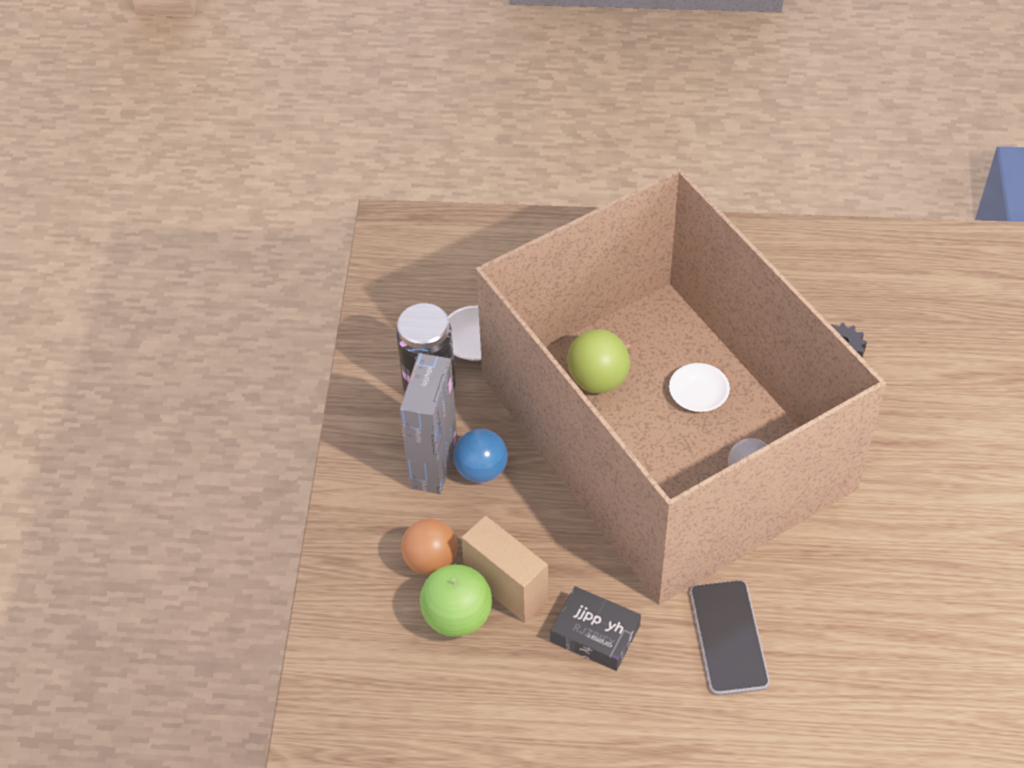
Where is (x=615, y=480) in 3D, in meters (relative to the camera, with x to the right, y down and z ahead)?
(0.118, 0.110, 1.909)

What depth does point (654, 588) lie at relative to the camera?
196.0cm

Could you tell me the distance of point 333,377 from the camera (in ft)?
7.166

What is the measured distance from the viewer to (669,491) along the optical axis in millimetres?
2064

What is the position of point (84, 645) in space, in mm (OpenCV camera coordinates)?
(-735, 450, 2868)

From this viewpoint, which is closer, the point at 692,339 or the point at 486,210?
the point at 692,339

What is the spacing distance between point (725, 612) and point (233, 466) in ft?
4.486

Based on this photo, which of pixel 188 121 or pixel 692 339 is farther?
pixel 188 121

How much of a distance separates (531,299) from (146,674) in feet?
3.749

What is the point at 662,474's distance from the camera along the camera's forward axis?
207.9 cm

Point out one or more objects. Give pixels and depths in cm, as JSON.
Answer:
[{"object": "box", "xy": [507, 568], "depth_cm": 190.9}, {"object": "ball", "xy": [480, 455], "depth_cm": 203.2}]

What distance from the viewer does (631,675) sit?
6.295ft

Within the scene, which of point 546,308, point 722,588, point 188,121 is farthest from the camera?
point 188,121

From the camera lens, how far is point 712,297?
2.166 metres

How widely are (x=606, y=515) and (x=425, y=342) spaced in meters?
0.308

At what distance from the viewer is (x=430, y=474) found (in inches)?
80.28

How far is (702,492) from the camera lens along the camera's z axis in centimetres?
182.0

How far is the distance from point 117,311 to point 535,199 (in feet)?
2.885
